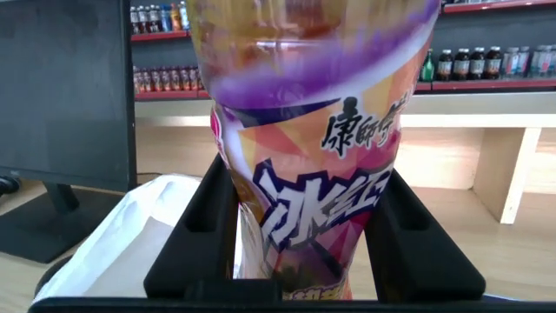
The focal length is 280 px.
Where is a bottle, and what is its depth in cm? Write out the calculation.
Pixel: (478, 56)
Opposite edges: (475, 79), (478, 47)
Span in pixels = sqrt((478 - 475)**2 + (79 - 47)**2) = 32 px
Real span ~ 17.0 cm
Distance = focal length * real span / span in pixels = 280 * 17.0 / 32 = 148.8 cm
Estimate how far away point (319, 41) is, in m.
0.055
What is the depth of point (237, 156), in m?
0.074
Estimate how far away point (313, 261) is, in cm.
9.2
